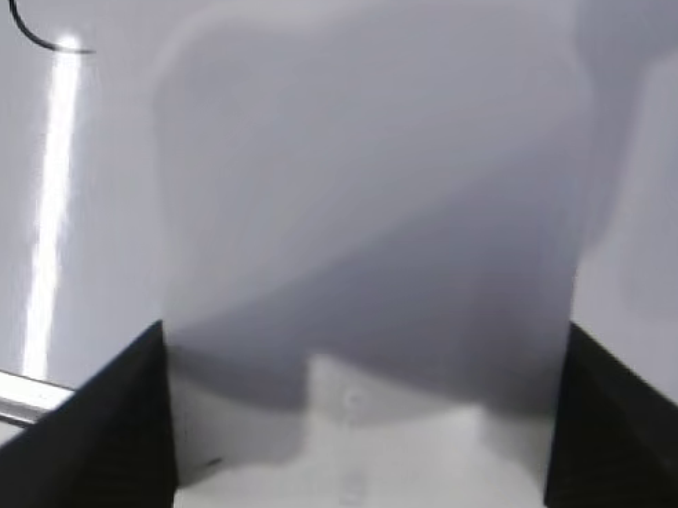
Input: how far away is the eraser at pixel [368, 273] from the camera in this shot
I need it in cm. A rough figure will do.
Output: 10
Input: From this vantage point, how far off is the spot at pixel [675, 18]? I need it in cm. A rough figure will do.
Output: 19
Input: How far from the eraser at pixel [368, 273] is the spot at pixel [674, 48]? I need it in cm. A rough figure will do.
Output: 15
